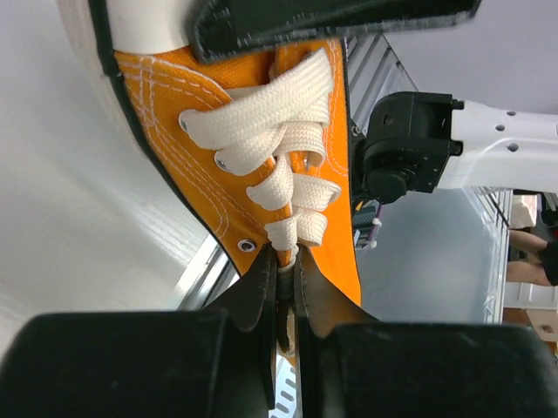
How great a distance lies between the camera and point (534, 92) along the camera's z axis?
1.741ft

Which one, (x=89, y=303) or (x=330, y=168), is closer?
(x=330, y=168)

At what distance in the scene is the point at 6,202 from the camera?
20.9 cm

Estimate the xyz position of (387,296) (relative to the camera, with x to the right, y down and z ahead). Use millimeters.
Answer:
(139, 116, 453)

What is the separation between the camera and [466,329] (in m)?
0.033

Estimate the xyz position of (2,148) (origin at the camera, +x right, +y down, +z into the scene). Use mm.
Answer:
(-177, -38, 212)

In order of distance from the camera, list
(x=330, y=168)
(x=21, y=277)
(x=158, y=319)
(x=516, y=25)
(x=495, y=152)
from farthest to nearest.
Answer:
(x=516, y=25) → (x=495, y=152) → (x=21, y=277) → (x=330, y=168) → (x=158, y=319)

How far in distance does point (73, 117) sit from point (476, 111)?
12.46 inches

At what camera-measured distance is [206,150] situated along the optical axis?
0.105m

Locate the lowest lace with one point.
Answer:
[296, 228]

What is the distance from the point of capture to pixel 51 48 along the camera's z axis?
23.8 centimetres

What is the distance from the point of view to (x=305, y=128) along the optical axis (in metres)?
0.110

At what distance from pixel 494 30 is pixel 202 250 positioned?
51.5 centimetres

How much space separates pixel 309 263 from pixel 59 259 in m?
0.190

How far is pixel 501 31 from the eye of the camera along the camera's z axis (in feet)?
1.586

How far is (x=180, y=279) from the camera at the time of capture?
0.276 metres

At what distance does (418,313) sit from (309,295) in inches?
18.36

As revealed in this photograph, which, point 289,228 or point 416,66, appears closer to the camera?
point 289,228
